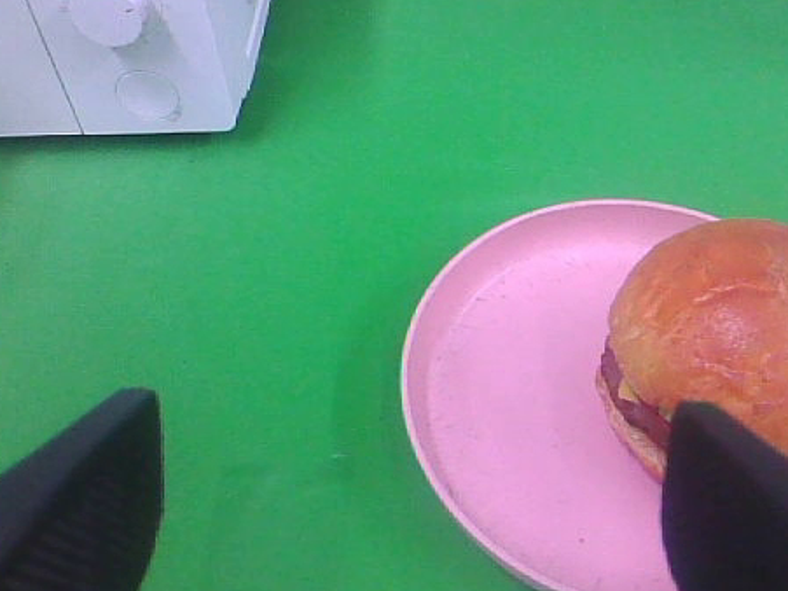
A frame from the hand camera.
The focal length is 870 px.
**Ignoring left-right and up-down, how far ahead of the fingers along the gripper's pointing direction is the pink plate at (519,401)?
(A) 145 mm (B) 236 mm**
(B)

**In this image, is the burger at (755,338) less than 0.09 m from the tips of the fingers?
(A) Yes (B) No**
(B)

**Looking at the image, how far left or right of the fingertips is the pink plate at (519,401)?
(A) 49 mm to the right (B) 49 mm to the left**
(A)

